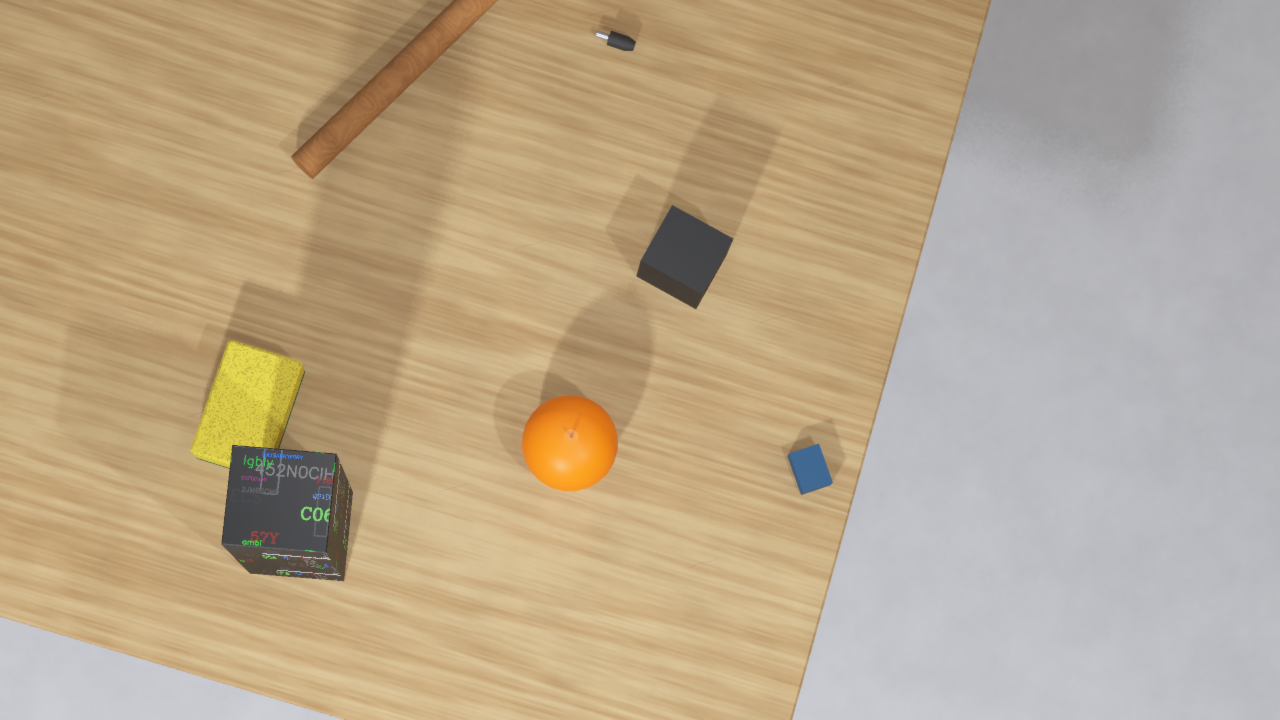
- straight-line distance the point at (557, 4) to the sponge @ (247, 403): 41 cm
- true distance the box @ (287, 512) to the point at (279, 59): 44 cm
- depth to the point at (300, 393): 184 cm
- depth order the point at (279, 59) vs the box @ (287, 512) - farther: The point at (279, 59)
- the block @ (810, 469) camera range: 184 cm
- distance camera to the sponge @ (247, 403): 180 cm
